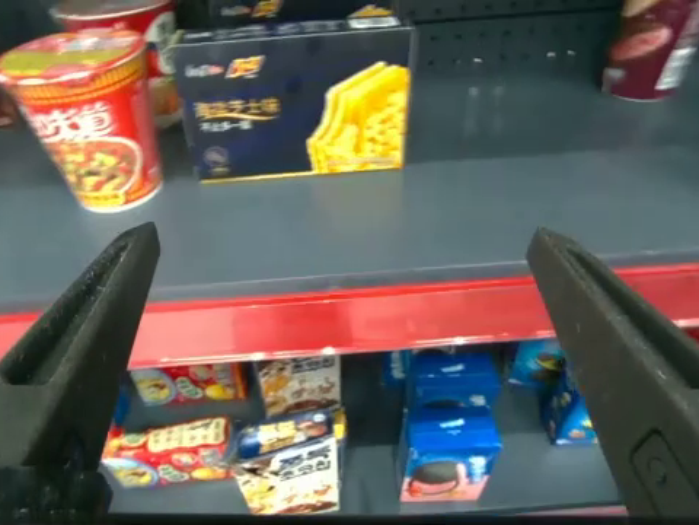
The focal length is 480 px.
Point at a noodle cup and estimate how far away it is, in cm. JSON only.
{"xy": [88, 110], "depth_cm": 28.9}
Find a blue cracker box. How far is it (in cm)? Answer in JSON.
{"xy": [291, 95], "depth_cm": 32.3}
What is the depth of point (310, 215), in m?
0.31
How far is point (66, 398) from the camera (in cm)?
7.6
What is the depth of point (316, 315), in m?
0.27
